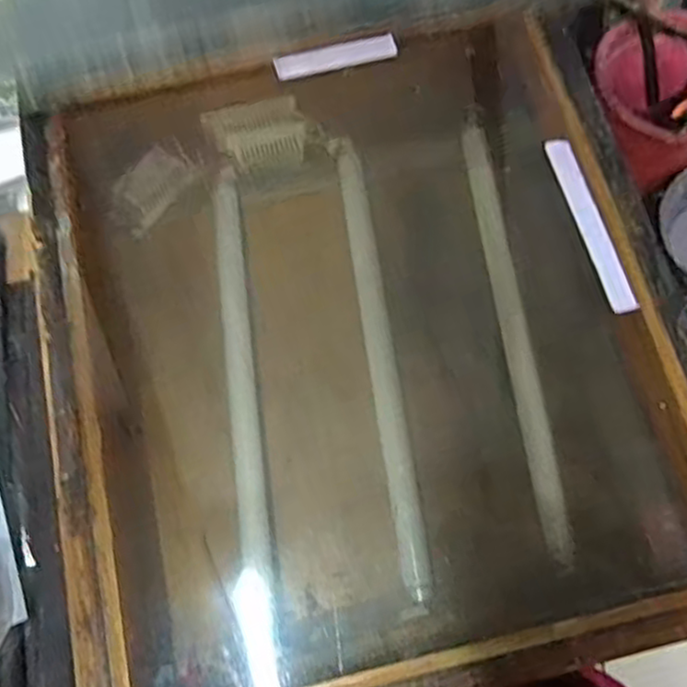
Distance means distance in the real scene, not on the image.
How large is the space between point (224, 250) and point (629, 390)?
1.343 feet

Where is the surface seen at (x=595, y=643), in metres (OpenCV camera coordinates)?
(0.173, 0.206, 0.482)

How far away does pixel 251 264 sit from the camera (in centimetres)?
72.7

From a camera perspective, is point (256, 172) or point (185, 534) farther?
point (256, 172)

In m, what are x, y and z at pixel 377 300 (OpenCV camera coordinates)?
(0.031, -0.039, 0.671)

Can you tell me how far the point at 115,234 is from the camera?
0.740 m

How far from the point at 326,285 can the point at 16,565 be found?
0.393 m

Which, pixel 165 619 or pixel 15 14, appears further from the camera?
pixel 165 619

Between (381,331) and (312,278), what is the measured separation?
0.112 metres

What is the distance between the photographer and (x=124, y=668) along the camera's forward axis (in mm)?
479

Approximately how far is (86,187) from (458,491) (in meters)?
0.477

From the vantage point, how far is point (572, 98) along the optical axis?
64.5cm

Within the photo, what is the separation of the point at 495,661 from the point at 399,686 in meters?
0.068

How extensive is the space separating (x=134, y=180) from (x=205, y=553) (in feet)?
1.241

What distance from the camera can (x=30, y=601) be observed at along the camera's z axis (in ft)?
2.058

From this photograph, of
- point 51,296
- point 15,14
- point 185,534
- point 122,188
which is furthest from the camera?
point 122,188

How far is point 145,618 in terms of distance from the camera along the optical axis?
59.3 cm

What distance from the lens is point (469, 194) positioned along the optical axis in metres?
0.714

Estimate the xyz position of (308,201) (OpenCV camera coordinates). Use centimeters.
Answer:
(-3.7, -14.5, 74.0)

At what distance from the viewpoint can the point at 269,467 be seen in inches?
25.26

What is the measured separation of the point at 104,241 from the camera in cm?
73.7

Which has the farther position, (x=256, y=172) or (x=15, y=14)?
(x=256, y=172)

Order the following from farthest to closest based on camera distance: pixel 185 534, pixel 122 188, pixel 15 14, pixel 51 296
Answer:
pixel 122 188, pixel 185 534, pixel 51 296, pixel 15 14
